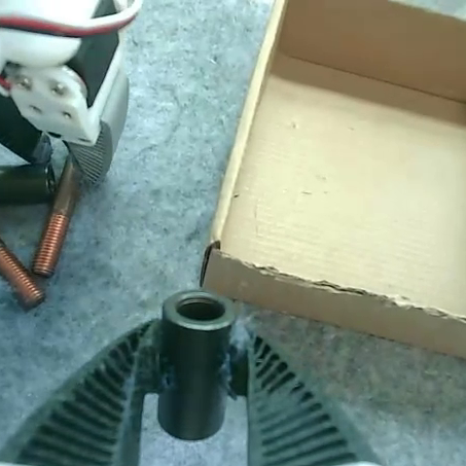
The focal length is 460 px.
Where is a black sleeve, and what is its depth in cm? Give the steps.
Position in the image: (195, 383)
Edges: (192, 440), (199, 290)
Span in the image = sqrt((199 - 192)**2 + (440 - 290)**2) = 150 px
Actual span ~ 3.9 cm
Distance = focal length * actual span / span in the image = 460 * 3.9 / 150 = 12.0 cm
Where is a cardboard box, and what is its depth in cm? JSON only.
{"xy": [343, 302], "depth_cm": 17.5}
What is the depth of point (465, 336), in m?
0.180
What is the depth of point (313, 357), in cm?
20.1
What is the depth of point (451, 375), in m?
0.205
